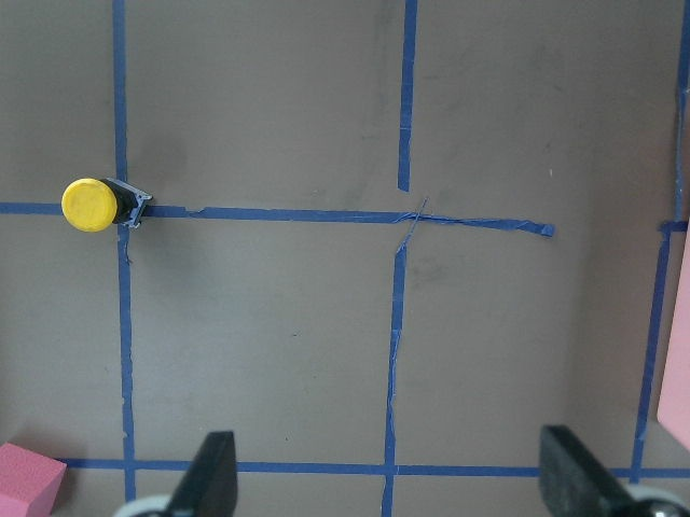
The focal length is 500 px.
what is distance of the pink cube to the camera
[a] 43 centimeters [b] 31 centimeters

[a] 43 centimeters

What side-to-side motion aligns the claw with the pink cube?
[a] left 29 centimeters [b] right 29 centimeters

[a] left 29 centimeters

